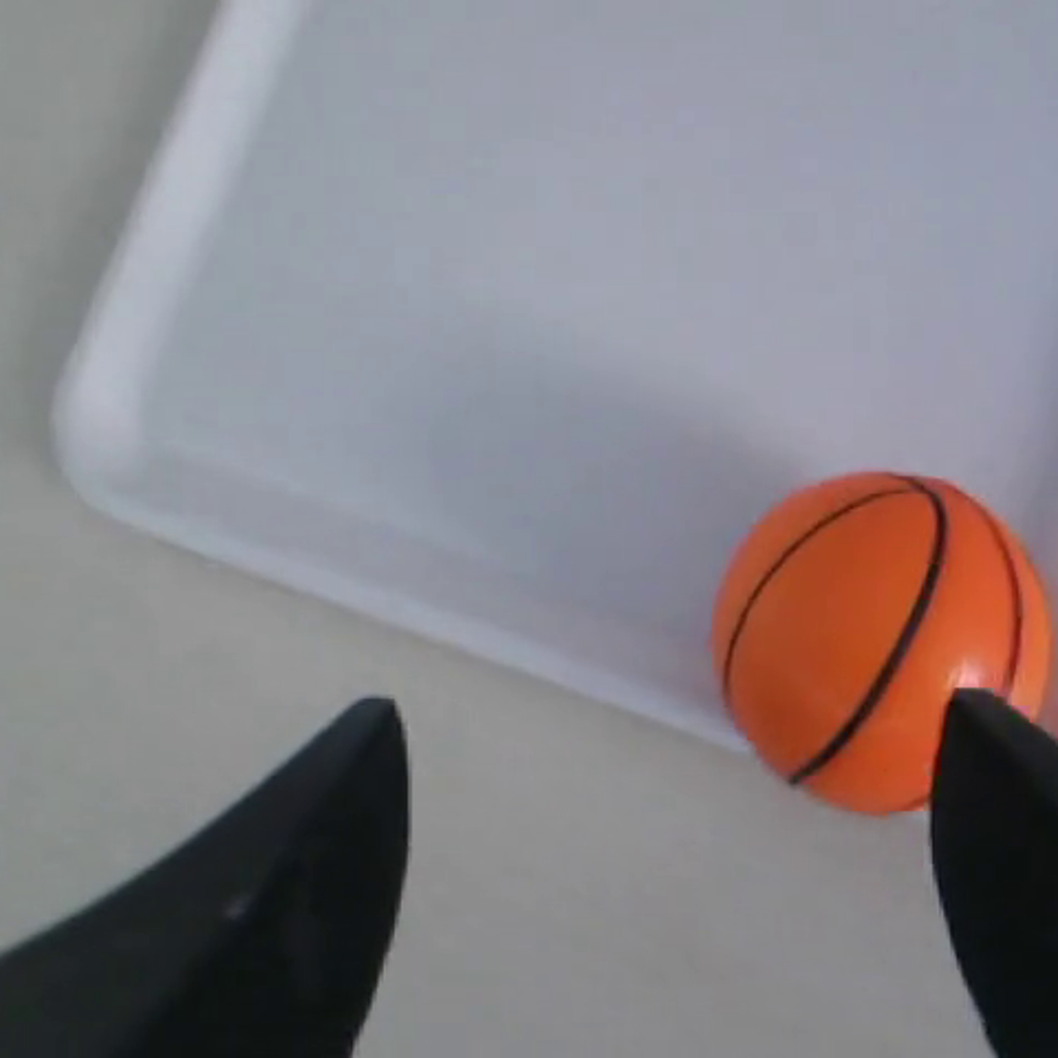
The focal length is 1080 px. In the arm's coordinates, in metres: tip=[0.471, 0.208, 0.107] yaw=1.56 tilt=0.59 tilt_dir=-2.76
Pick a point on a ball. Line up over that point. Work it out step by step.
Ball: at (880, 642)
Going straight down, the gripper lands at: (749, 748)
Gap right in the image ≈ 0.022 m
Gap up in the image ≈ 0.017 m
Image right, in the arm's axes = (cos(yaw), sin(yaw)) = (cos(1.56), sin(1.56)) = (0.011, 1.000)
Image up, in the arm's axes = (-sin(yaw), cos(yaw)) = (-1.000, 0.011)
Move = gap right * image right + gap up * image up = 0.022 * (0.011, 1.000) + 0.017 * (-1.000, 0.011) = (-0.017, 0.022) m
New position = tip + move = (0.471, 0.208) + (-0.017, 0.022) = (0.454, 0.230) m
Distance to move = sqrt((-0.017)^2 + 0.022^2) = 0.028 m
Lined up already (within 0.02 m)? 0.028 >= 0.02, so no
